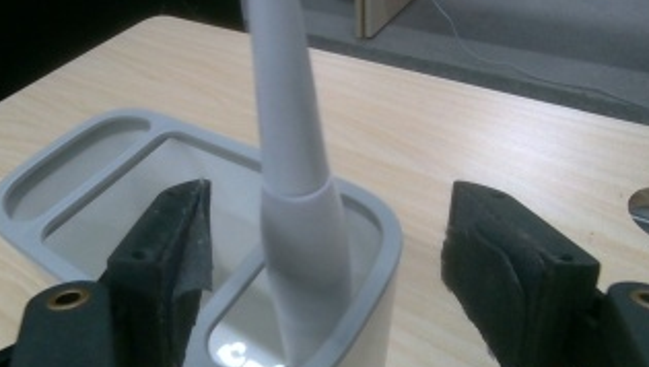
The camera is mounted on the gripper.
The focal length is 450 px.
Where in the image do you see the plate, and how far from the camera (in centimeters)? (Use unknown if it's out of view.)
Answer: unknown
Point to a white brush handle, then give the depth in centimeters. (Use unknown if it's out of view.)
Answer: x=285, y=130, 9.3 centimetres
